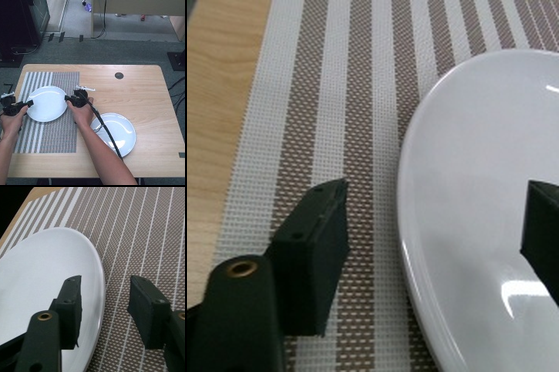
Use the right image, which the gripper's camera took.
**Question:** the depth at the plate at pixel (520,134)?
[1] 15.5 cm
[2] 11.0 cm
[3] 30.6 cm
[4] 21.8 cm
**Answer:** 1

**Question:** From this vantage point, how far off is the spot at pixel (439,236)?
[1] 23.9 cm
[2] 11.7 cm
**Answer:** 2

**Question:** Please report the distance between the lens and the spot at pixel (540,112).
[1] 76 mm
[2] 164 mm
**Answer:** 2

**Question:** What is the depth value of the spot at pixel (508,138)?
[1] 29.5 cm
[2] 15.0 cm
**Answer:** 2

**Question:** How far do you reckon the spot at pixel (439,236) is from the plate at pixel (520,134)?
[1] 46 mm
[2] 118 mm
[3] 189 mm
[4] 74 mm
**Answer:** 4

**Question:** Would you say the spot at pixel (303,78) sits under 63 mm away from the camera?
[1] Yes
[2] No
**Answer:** 2

